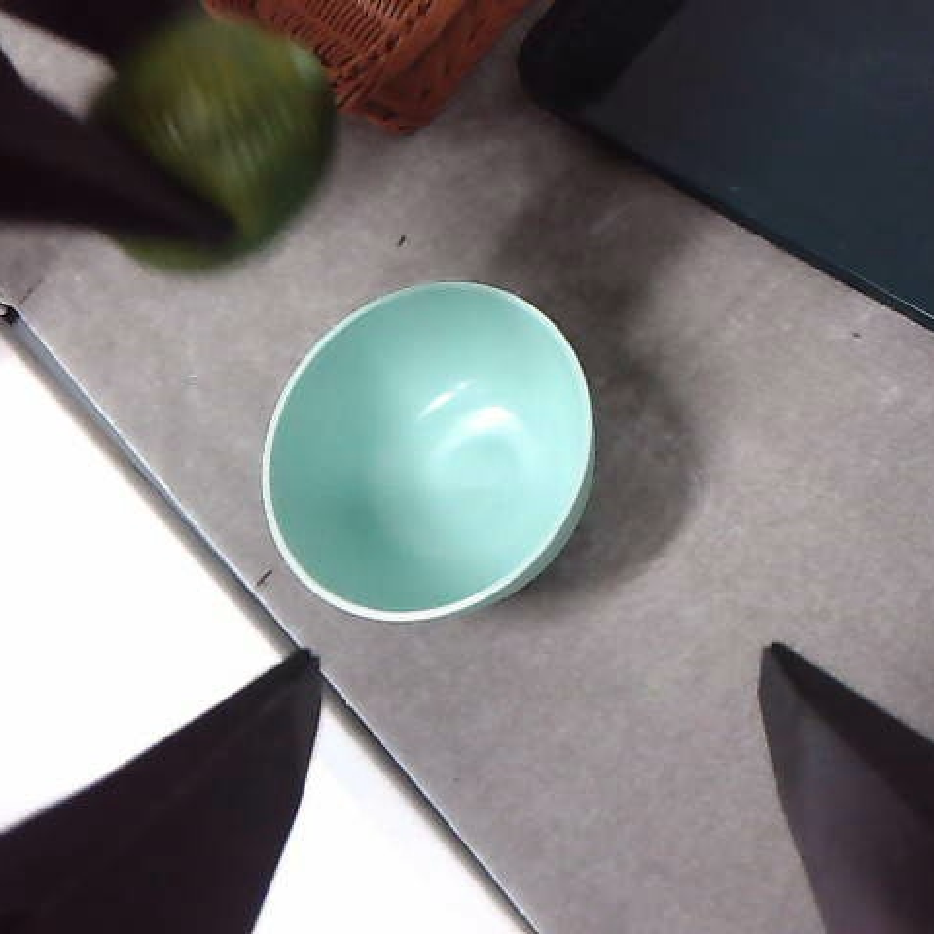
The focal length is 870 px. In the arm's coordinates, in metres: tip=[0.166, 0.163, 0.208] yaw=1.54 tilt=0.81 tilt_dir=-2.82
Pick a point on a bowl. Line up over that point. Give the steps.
Bowl: at (431, 442)
Spot straight below the gripper: (733, 756)
Error right in the image ≈ -0.109 m
Error up in the image ≈ 0.119 m
Image right, in the arm's axes = (cos(yaw), sin(yaw)) = (cos(1.54), sin(1.54)) = (0.031, 1.000)
Image up, in the arm's axes = (-sin(yaw), cos(yaw)) = (-1.000, 0.031)
Move = error right * image right + error up * image up = -0.109 * (0.031, 1.000) + 0.119 * (-1.000, 0.031) = (-0.122, -0.105) m
New position = tip + move = (0.166, 0.163) + (-0.122, -0.105) = (0.044, 0.058) m
Length of the move = sqrt((-0.122)^2 + (-0.105)^2) = 0.161 m
Already lined up (within 0.02 m)? 0.161 >= 0.02, so no
